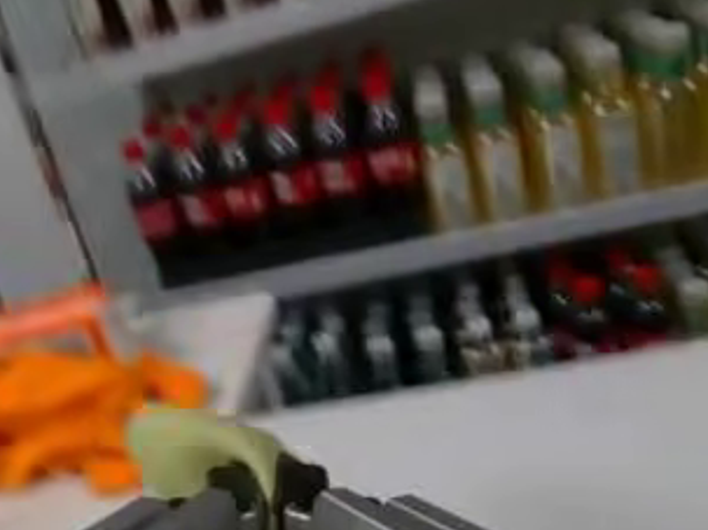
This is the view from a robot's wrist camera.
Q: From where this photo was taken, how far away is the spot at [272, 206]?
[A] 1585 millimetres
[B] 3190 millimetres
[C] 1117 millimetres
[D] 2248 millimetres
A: [C]
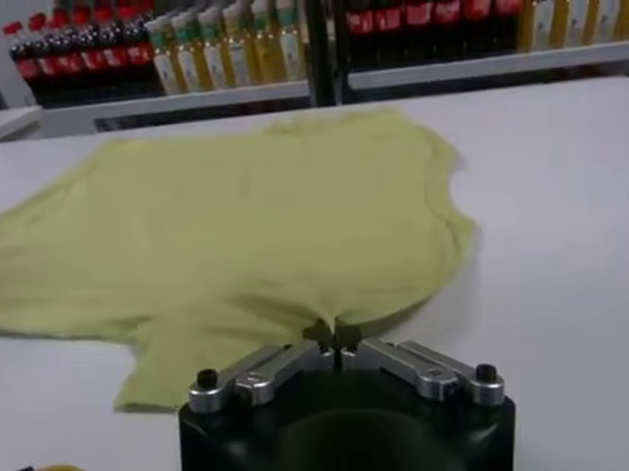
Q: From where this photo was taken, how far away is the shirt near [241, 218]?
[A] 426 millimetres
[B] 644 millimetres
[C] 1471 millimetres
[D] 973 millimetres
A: [A]
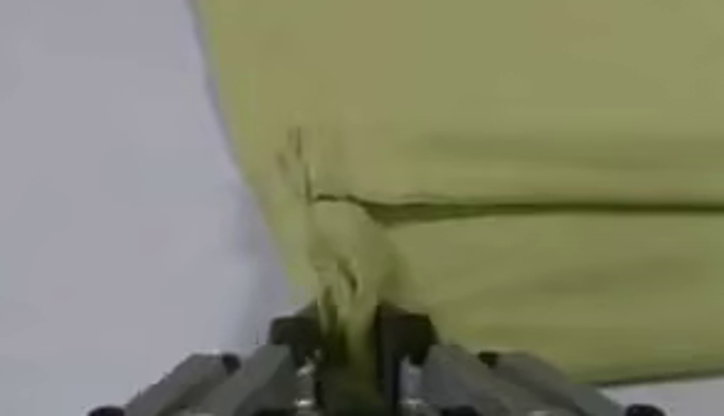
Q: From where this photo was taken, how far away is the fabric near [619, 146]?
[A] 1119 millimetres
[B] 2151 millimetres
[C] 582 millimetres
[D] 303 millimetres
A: [D]
